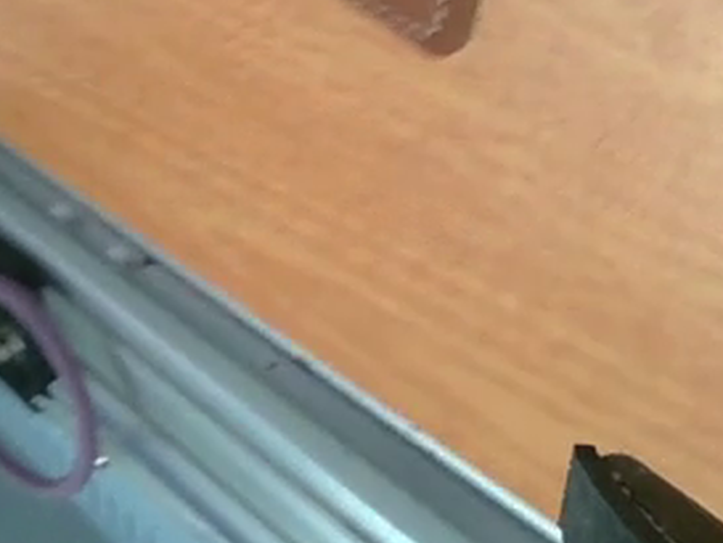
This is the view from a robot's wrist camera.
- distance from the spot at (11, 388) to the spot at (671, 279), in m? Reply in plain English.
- ~0.287 meters
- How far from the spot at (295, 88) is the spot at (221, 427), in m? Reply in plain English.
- Straight line: 0.132 meters.
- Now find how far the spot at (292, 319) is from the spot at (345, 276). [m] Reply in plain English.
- Close to 0.029 meters.
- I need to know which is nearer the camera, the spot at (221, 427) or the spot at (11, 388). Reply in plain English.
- It's the spot at (221, 427).
